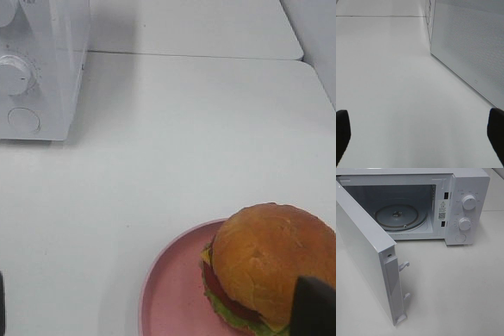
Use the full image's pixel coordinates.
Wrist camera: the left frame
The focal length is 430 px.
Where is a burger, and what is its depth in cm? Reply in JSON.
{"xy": [275, 267], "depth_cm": 29.1}
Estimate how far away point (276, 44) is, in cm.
69.8
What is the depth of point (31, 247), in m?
0.413
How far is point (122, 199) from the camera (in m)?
0.460
